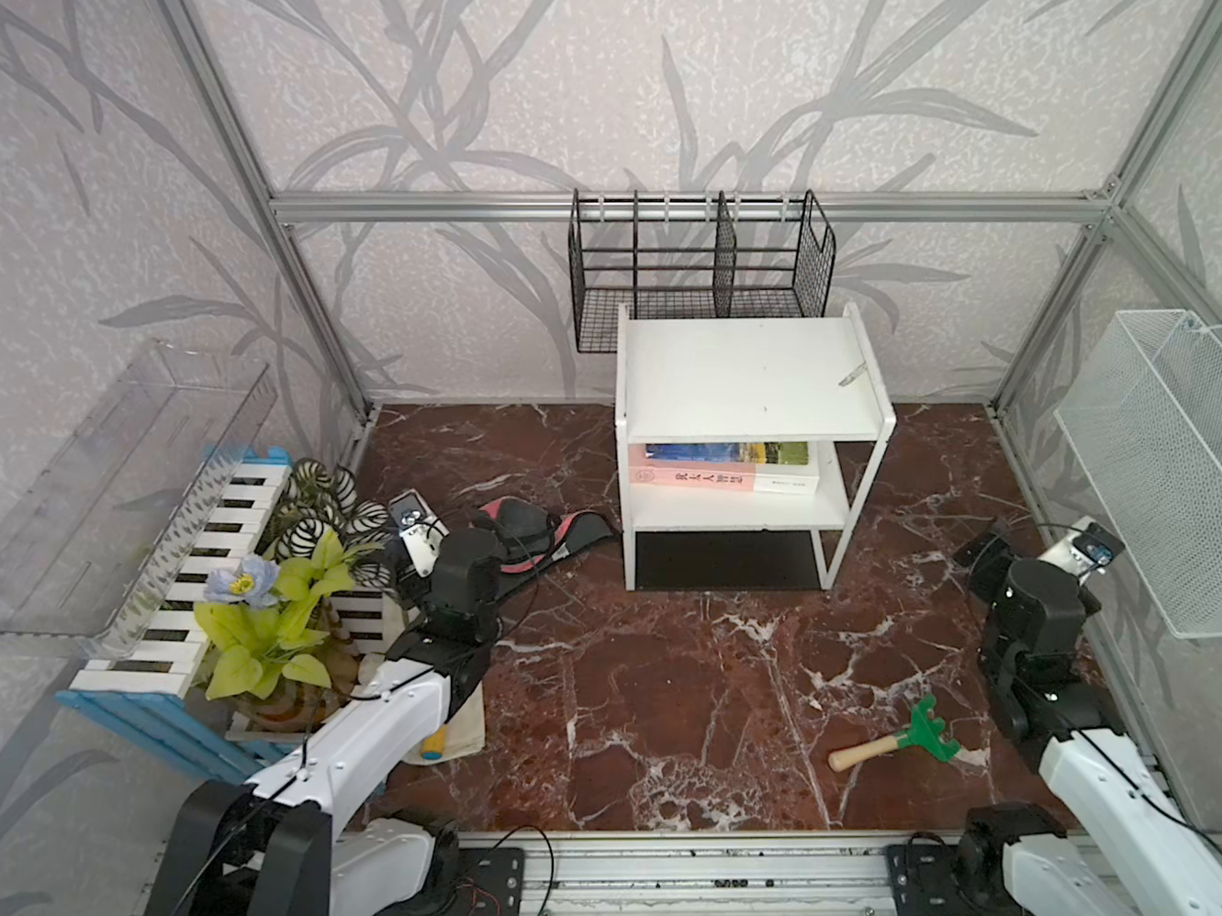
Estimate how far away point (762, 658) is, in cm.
92.6
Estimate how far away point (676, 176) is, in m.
0.957
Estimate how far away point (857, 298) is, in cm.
111.7
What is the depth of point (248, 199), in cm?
92.9
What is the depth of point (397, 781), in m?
0.826
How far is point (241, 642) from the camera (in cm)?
65.9
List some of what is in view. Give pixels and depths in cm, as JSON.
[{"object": "green artificial plant", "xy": [256, 614], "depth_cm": 72.5}, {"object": "white wire basket", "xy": [1201, 521], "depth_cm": 80.4}, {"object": "green toy rake", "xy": [926, 732], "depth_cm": 86.1}, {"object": "black wire basket", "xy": [646, 251], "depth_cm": 104.4}, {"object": "striped leaf plant", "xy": [316, 502], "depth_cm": 78.2}]
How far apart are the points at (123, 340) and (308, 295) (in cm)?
35.0
